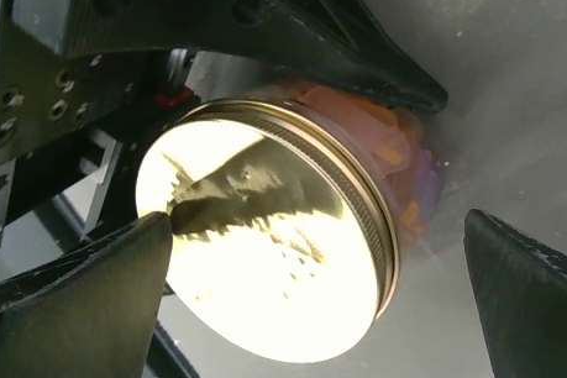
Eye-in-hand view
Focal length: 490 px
Operator: Width across the gold lid, please. In cm, please.
Robot: 7.6 cm.
Operator: At what distance from the camera does the gold lid appear (cm)?
Robot: 13.3 cm.
